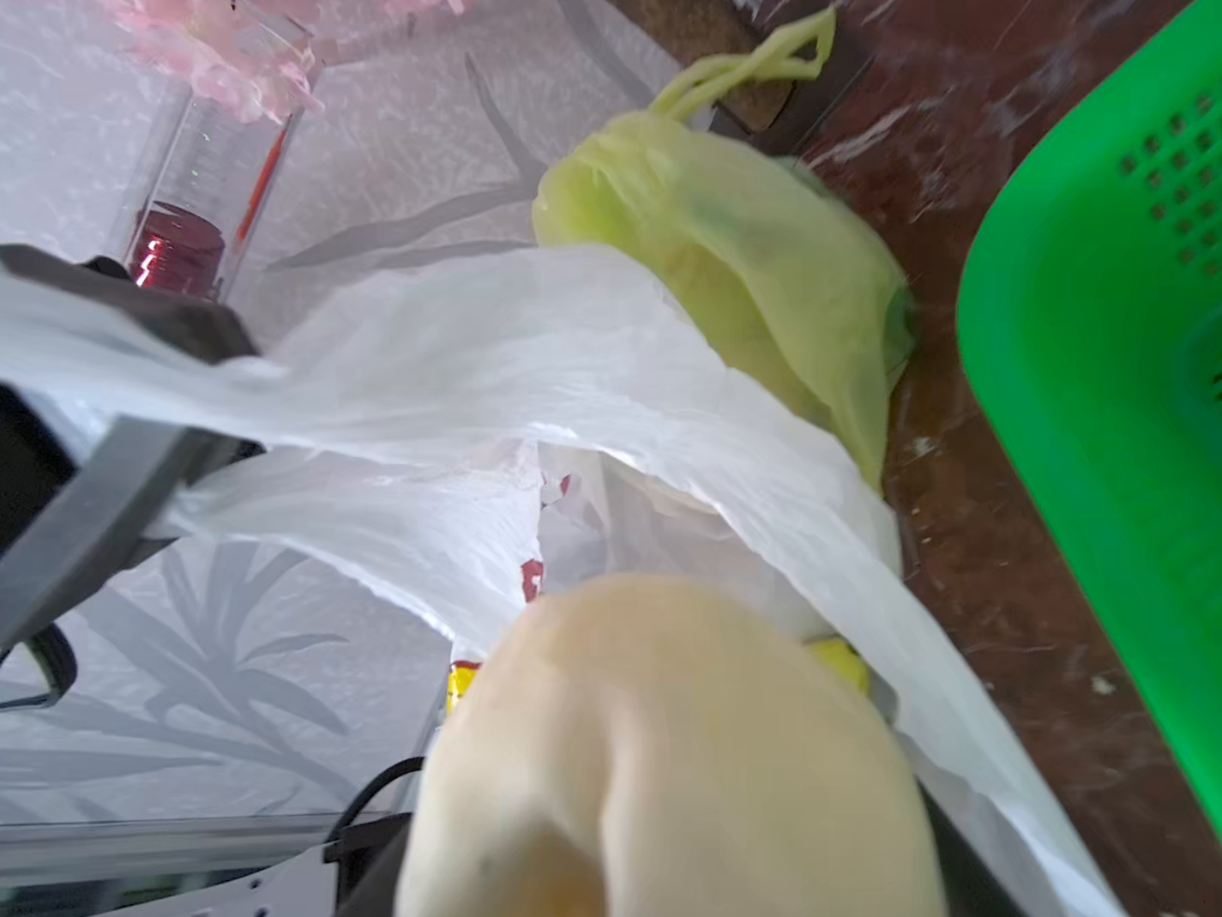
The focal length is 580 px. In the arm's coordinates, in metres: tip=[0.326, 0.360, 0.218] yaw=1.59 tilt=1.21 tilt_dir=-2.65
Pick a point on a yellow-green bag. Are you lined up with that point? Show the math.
Yellow-green bag: at (759, 270)
Going straight down, the gripper lands at: (676, 762)
Gap right in the image ~ -0.045 m (measured in the arm's xy plane; from this camera angle, the point appears right of the landing spot)
Gap up in the image ~ 0.193 m
Image right, in the arm's axes = (cos(yaw), sin(yaw)) = (cos(1.59), sin(1.59)) = (-0.019, 1.000)
Image up, in the arm's axes = (-sin(yaw), cos(yaw)) = (-1.000, -0.019)
Move = gap right * image right + gap up * image up = -0.045 * (-0.019, 1.000) + 0.193 * (-1.000, -0.019) = (-0.192, -0.049) m
Target = tip + move = (0.326, 0.360) + (-0.192, -0.049) = (0.134, 0.311) m
Distance to move = sqrt((-0.192)**2 + (-0.049)**2) = 0.198 m
Lined up (within 0.02 m)? 0.198 >= 0.02, so no
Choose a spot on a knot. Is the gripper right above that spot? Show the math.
Knot: at (746, 64)
Going straight down, the gripper lands at: (676, 762)
Gap right in the image ~ -0.027 m (measured in the arm's xy plane; from this camera angle, the point appears right of the landing spot)
Gap up in the image ~ 0.306 m
Image right, in the arm's axes = (cos(yaw), sin(yaw)) = (cos(1.59), sin(1.59)) = (-0.019, 1.000)
Image up, in the arm's axes = (-sin(yaw), cos(yaw)) = (-1.000, -0.019)
Move = gap right * image right + gap up * image up = -0.027 * (-0.019, 1.000) + 0.306 * (-1.000, -0.019) = (-0.305, -0.033) m
Target = tip + move = (0.326, 0.360) + (-0.305, -0.033) = (0.021, 0.327) m
Distance to move = sqrt((-0.305)**2 + (-0.033)**2) = 0.307 m
Lined up (within 0.02 m)? 0.307 >= 0.02, so no
